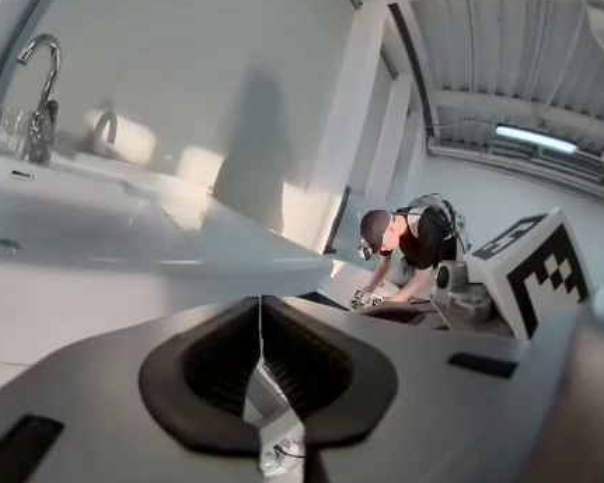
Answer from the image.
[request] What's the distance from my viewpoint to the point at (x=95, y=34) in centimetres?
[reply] Around 23.8 cm
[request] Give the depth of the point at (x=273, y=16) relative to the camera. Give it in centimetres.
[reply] Around 64.9 cm
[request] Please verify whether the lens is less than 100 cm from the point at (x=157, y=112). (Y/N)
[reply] Y
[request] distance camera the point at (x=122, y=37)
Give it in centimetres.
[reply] Around 30.2 cm
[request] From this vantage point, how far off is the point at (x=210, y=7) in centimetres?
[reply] Around 44.5 cm
